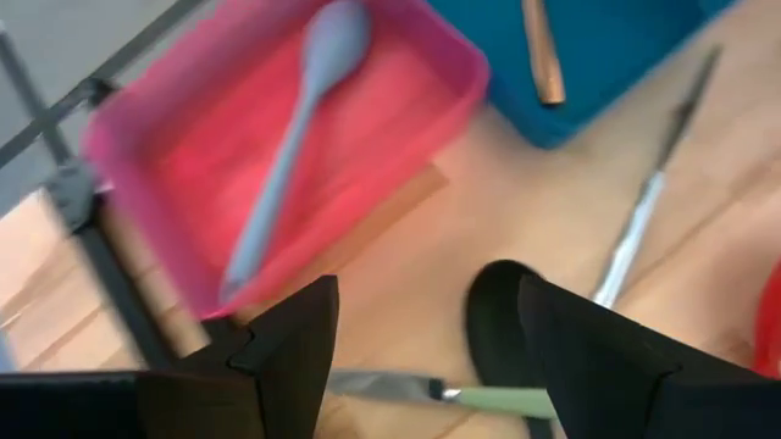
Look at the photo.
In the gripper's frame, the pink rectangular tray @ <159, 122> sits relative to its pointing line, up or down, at 22 mm up.
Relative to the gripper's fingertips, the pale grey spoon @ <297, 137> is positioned 88 mm left, 12 mm up and 223 mm forward.
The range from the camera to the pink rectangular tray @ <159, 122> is 338 mm.
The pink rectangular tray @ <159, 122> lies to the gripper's left.
